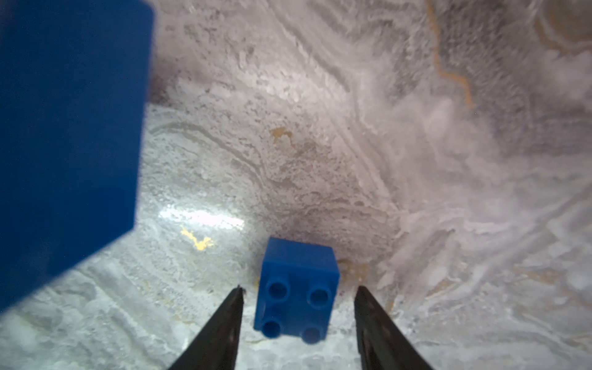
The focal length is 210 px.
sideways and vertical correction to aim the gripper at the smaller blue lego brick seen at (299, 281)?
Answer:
1 mm right and 18 mm up
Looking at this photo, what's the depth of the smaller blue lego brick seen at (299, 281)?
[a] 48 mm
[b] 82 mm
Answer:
[b] 82 mm
